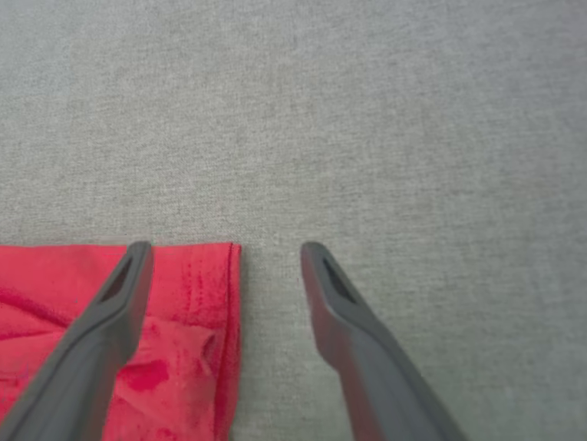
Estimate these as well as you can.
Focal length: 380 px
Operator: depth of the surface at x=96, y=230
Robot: roughly 17.4 centimetres
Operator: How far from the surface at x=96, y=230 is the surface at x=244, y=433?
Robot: roughly 11.6 centimetres
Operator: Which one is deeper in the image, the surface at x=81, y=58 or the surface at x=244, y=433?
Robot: the surface at x=81, y=58
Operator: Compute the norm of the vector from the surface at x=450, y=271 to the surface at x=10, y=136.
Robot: roughly 25.2 centimetres
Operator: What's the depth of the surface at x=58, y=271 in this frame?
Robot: roughly 16.0 centimetres
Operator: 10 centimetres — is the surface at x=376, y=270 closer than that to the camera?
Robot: no
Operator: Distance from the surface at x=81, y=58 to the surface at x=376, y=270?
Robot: roughly 22.5 centimetres
